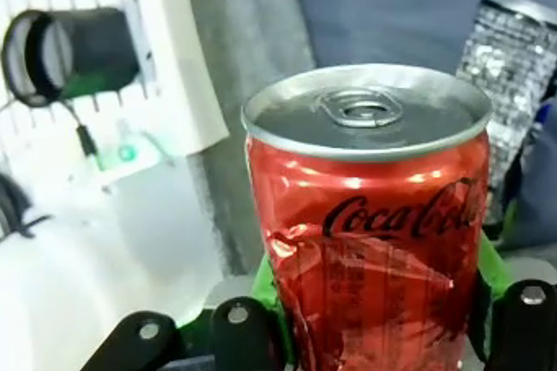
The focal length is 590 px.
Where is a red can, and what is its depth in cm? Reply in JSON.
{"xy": [368, 155], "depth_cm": 10.1}
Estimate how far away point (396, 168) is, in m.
0.102
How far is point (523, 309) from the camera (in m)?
0.102
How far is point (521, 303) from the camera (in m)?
0.104
